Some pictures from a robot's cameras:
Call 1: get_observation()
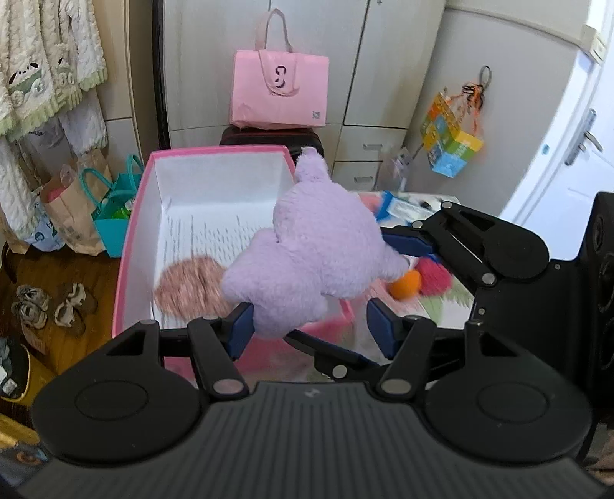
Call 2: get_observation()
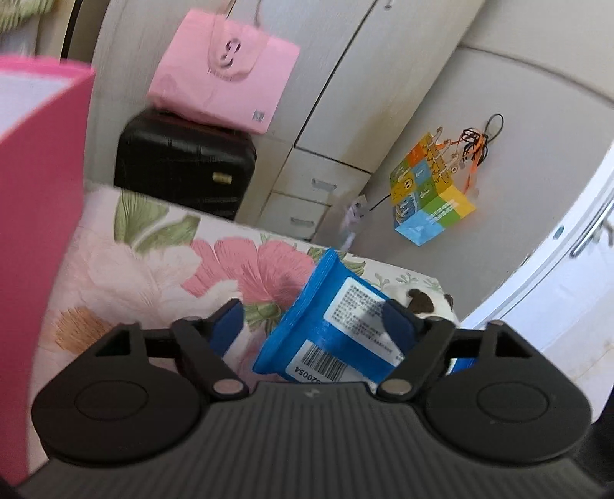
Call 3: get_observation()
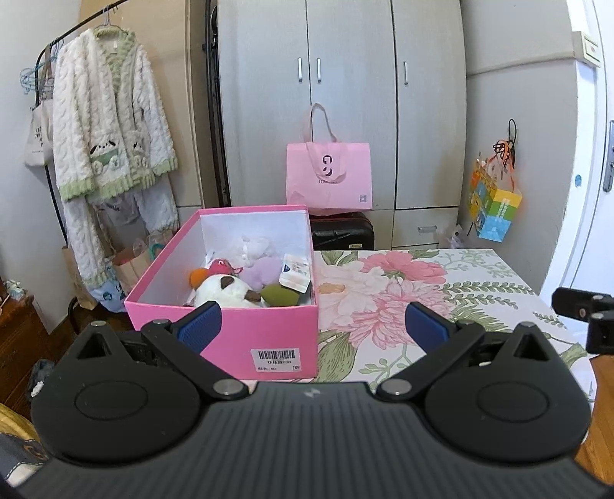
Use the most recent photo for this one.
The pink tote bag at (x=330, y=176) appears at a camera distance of 102 cm.
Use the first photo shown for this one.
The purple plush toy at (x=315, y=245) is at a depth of 15 cm.
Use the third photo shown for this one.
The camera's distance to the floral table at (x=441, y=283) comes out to 46 cm.
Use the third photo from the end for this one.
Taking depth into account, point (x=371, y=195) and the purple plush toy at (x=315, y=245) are 42 cm apart.
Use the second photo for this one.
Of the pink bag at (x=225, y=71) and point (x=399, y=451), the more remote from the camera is the pink bag at (x=225, y=71).
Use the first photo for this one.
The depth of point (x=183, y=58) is 75 cm.
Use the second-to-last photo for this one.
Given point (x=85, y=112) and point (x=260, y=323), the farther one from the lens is point (x=260, y=323).
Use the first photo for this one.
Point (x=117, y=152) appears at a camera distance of 100 cm.
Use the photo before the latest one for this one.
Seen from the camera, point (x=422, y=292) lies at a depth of 18 cm.
